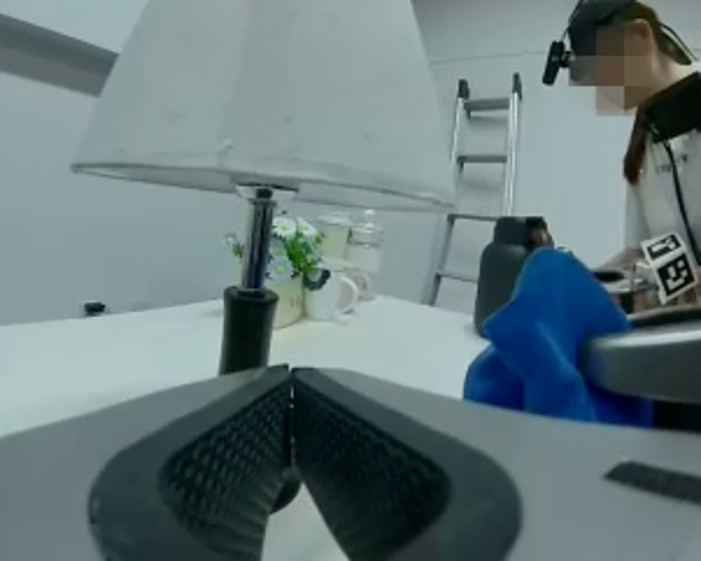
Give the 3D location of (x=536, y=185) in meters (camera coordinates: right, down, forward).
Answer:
(1.177, -0.543, 2.069)

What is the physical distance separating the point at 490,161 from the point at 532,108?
46.7 centimetres

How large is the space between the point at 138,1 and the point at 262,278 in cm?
156.2

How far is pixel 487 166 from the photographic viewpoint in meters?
2.165

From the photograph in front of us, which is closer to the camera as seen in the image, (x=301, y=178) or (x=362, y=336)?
(x=301, y=178)

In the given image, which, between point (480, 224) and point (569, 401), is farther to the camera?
point (480, 224)

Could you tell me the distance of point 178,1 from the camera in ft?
0.344

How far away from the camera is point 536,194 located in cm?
207.6

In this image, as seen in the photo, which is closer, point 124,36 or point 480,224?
point 124,36

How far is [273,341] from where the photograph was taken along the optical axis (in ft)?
1.743

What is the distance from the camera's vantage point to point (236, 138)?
0.321 ft

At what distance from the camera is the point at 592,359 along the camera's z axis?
0.160m

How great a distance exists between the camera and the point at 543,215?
2076mm

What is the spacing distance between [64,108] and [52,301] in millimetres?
803

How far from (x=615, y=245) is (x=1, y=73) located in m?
3.108

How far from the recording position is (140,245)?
1.454 meters

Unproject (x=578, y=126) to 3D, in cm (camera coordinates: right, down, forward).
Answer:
(145.1, -86.4, 190.5)

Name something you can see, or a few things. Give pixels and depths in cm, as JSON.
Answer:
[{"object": "lamp", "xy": [271, 73], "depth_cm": 10.2}]
